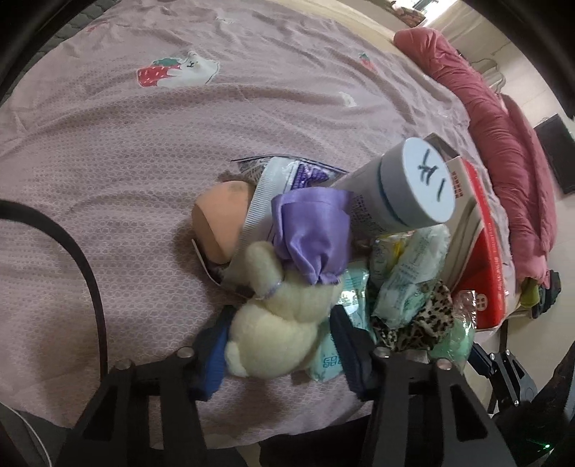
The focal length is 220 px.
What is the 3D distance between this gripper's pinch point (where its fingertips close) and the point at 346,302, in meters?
0.040

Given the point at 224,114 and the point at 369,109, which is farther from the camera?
the point at 369,109

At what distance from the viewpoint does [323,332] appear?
0.111 m

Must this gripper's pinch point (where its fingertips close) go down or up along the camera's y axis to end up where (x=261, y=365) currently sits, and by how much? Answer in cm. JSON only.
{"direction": "down", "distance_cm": 2.0}

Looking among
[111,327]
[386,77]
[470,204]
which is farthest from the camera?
[386,77]

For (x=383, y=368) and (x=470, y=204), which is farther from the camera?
(x=470, y=204)

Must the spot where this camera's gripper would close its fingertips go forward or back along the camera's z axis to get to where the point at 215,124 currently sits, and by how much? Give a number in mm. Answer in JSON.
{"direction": "forward", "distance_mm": 20}

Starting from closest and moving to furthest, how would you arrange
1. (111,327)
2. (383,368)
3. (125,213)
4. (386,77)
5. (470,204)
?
(383,368) < (111,327) < (125,213) < (470,204) < (386,77)

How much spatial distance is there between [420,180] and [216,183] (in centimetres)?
12.7

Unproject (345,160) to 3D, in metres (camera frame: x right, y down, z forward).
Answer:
(0.061, -0.091, 0.203)

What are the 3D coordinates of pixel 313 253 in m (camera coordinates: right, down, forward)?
(0.012, 0.001, 0.091)

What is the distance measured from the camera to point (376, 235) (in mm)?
130

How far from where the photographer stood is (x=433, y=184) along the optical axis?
0.092 m

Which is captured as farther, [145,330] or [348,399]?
[348,399]

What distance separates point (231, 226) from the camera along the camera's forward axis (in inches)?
4.17

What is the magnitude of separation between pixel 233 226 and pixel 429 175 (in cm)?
10.5

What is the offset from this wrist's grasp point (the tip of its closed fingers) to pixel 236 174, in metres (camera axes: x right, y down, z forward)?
(-0.035, -0.090, 0.020)

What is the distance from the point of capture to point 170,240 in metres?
0.123

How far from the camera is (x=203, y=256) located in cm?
12.3

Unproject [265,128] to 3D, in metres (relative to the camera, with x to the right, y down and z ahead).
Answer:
(-0.017, -0.105, 0.169)

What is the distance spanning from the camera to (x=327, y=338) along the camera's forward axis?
0.124m

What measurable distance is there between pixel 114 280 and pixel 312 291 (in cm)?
11.5

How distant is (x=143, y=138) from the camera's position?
0.125m

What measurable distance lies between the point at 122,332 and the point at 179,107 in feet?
0.565

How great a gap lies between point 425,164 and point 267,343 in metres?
0.119

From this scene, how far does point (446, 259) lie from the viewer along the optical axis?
0.182m

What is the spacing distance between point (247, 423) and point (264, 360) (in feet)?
0.240
